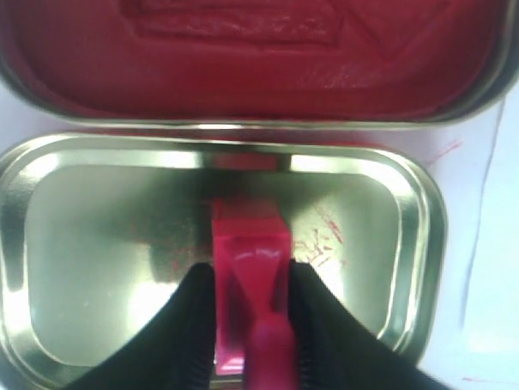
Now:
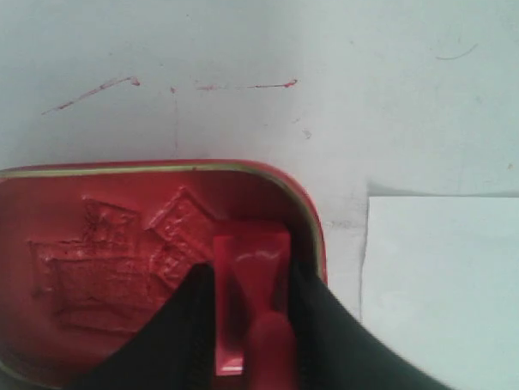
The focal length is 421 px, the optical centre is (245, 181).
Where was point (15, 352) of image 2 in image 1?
[29, 77]
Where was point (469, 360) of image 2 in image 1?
out of view
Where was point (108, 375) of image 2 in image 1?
on the gripper
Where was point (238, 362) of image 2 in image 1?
moved
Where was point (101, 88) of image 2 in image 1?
out of view
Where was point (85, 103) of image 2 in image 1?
out of view
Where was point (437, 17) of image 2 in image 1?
out of view
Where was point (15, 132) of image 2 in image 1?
out of view
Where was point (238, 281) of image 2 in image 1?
moved
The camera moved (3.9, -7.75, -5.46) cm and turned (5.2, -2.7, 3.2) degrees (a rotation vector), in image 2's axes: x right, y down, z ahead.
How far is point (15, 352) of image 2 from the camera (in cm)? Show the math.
Match in image 1: (29, 77)
Lens distortion: small
With the camera's turn undone = (29, 77) rotated by (-5.2, 2.7, -3.2) degrees = (53, 130)
Disparity in y = 130 - 352 = -222 px
Pixels from centre = 130 - 181 = -51 px
Depth = (focal length * move down - pixels from centre * move ahead) / disparity = (421 * (-7.75) - (-51) * (-5.46)) / (-222) = (-3262.75 - 278.46) / (-222) = -3541.21 / (-222) = 16.0 cm
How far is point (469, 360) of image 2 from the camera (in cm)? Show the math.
Match in image 1: out of view, so can't triangulate
Depth ≈ 19.1 cm
